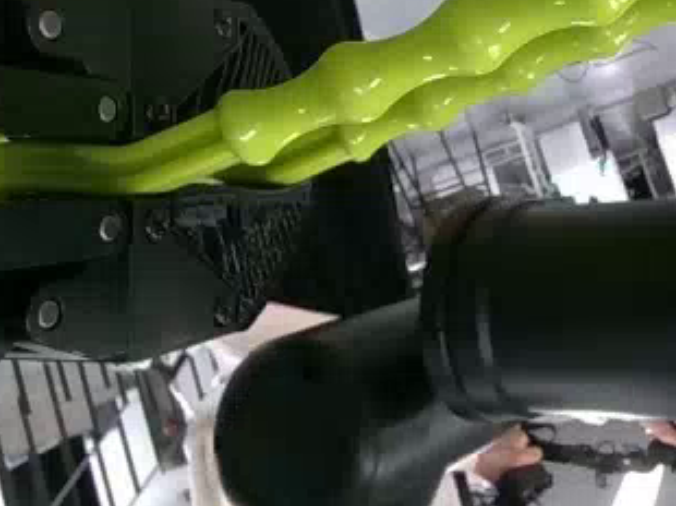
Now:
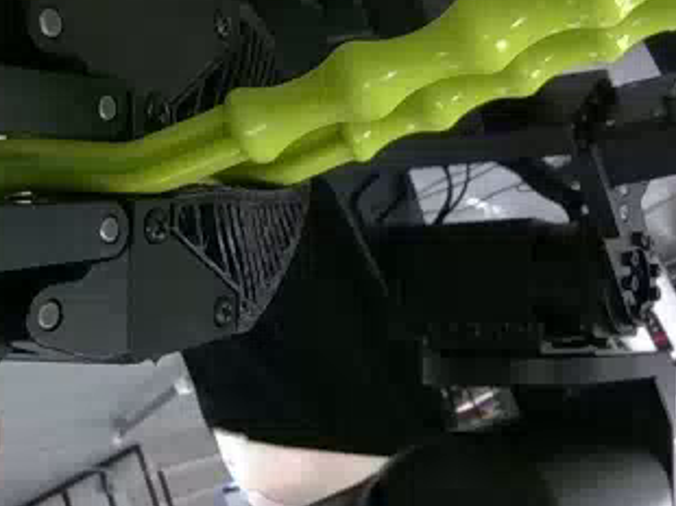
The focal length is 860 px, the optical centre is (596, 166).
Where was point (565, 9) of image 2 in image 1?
moved
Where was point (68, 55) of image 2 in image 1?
on the gripper
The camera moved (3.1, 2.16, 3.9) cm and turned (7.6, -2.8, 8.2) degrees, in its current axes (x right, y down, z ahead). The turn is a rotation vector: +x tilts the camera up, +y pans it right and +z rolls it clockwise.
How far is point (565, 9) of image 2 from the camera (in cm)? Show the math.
Match in image 1: it moved, so can't triangulate
Estimated depth ≈ 14.7 cm
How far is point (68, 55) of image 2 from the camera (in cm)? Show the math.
Match in image 1: it moves with the camera, so can't triangulate
Estimated depth ≈ 14.1 cm
